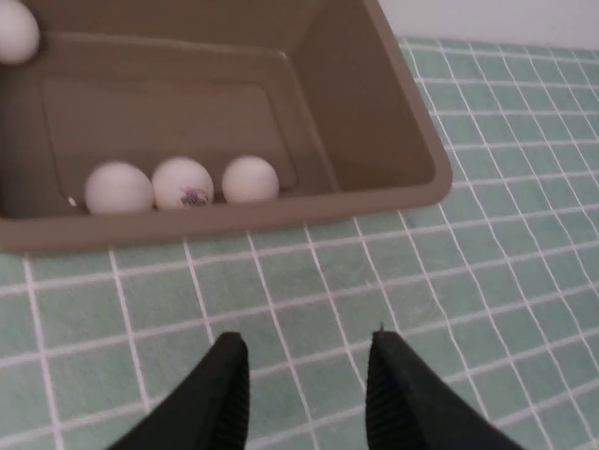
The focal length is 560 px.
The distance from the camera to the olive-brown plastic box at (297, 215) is 31.5 centimetres.
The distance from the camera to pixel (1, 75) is 36.8 centimetres.
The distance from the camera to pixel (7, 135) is 35.2 centimetres.
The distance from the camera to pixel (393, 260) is 45.9 centimetres.
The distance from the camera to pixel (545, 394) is 46.4 centimetres.
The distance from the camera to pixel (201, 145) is 41.8 centimetres.
